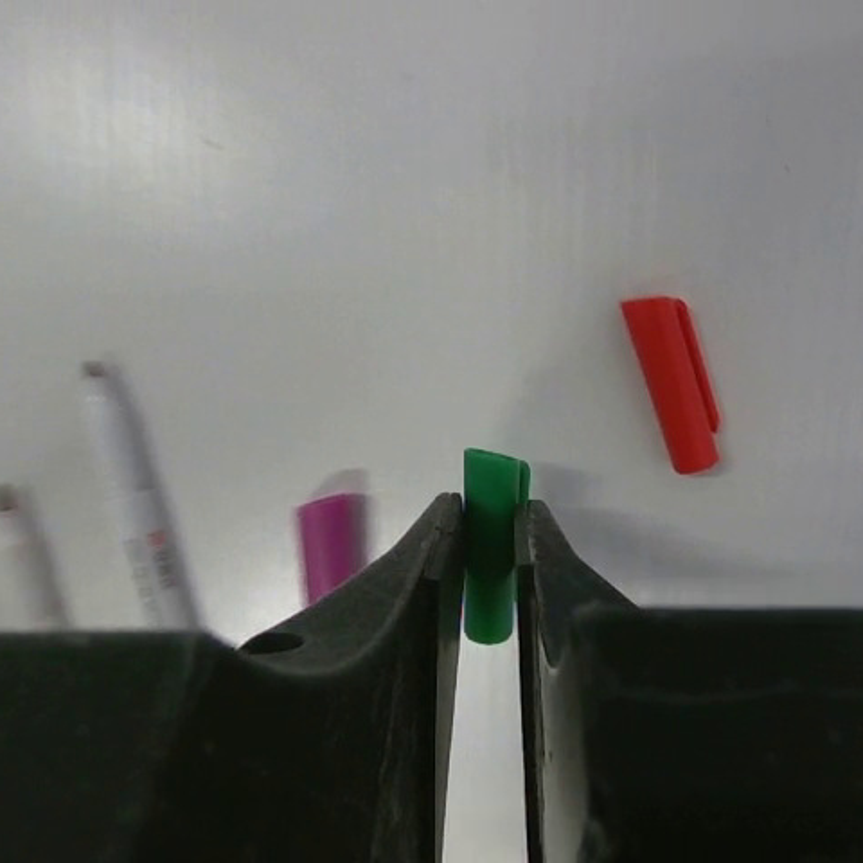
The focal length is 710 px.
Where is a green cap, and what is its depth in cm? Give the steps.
Location: (493, 488)
Endpoints: (497, 453), (497, 644)
Size in pixels = 644 - 453 = 191 px
Actual size: about 4.0 cm
Distance = focal length * actual size / size in pixels = 710 * 4.0 / 191 = 14.9 cm
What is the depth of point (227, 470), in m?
0.175
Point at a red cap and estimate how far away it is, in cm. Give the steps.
Location: (673, 382)
Endpoints: (651, 297), (708, 469)
Size in pixels = sqrt((708 - 651)^2 + (469 - 297)^2) = 181 px
Actual size: about 4.1 cm
Distance = focal length * actual size / size in pixels = 710 * 4.1 / 181 = 16.1 cm
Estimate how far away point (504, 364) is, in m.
0.168
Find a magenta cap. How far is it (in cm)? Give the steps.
Location: (331, 542)
Endpoints: (302, 550), (366, 545)
Size in pixels = sqrt((366 - 302)^2 + (550 - 545)^2) = 64 px
Actual size: about 1.5 cm
Distance = focal length * actual size / size in pixels = 710 * 1.5 / 64 = 16.6 cm
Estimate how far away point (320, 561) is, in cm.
16.9
